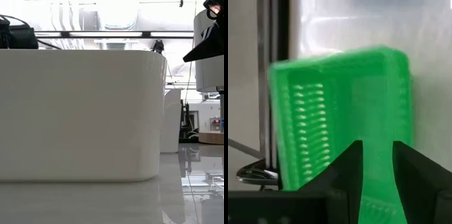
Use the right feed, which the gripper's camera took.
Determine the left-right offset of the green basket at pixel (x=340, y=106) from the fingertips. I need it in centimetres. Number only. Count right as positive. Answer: -3.1
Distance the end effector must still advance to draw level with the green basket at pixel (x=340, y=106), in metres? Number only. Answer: 0.101
